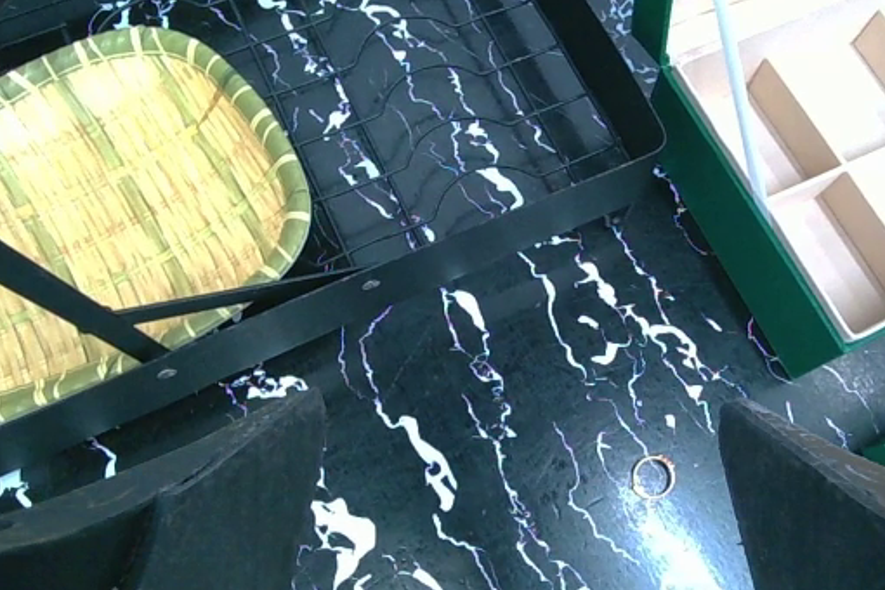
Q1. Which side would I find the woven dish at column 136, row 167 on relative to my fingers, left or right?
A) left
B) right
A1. A

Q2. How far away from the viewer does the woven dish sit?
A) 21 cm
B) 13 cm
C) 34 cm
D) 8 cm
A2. C

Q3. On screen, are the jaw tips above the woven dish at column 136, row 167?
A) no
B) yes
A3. A

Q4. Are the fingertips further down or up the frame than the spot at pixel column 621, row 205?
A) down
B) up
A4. A

